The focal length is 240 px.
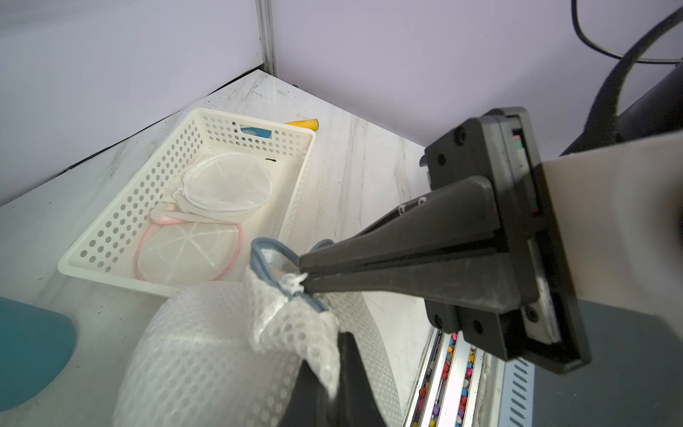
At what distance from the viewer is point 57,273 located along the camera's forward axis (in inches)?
14.16

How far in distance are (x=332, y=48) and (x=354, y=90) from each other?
4.61 inches

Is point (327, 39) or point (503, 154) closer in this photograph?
point (503, 154)

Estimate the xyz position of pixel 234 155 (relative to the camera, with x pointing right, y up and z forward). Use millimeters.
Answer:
(-210, 107, 498)

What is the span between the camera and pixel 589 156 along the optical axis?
0.240 ft

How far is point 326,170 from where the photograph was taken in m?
0.546

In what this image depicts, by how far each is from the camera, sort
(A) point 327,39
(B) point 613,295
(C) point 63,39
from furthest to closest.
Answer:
(A) point 327,39, (C) point 63,39, (B) point 613,295

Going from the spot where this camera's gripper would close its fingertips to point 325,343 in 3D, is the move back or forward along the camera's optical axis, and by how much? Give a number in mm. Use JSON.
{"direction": "back", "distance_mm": 18}

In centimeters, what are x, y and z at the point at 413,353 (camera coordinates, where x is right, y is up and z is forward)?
(11.5, -19.9, 35.5)

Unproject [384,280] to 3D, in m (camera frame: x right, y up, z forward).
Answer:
(0.019, -0.026, 0.096)

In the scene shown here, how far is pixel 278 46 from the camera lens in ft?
2.444

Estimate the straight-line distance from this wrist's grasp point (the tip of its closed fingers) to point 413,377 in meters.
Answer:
0.317

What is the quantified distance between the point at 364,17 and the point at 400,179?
373mm

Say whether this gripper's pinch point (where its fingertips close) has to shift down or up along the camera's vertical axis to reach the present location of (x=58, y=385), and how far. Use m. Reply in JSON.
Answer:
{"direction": "down", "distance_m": 0.148}

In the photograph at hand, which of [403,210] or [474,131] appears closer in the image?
[474,131]

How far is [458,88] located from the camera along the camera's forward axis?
570 millimetres

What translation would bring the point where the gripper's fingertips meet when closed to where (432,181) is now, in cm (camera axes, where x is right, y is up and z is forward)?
(5.2, 6.5, 3.5)

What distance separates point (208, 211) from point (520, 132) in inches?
16.36

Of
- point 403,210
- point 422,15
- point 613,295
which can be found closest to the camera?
point 613,295

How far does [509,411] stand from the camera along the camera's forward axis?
0.325 m

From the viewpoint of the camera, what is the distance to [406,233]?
0.313ft

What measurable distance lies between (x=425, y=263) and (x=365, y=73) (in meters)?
0.678

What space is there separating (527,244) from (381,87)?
66.0cm

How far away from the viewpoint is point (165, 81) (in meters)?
0.547

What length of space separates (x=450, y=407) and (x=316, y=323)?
361 mm

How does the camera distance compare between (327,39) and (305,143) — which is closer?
(305,143)

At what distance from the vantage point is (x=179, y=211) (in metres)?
0.420
